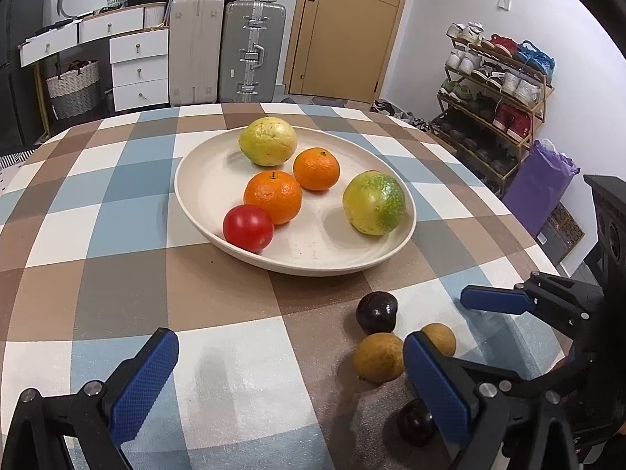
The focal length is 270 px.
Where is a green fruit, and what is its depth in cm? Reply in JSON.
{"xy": [375, 202], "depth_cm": 19.3}
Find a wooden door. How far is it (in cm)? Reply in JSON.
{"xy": [342, 35], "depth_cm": 167.9}
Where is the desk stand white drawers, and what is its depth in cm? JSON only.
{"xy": [138, 72], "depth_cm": 113.5}
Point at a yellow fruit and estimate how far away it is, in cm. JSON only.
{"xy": [268, 141], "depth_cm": 24.0}
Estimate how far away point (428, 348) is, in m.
0.09
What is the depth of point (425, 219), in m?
0.28
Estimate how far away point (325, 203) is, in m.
0.25
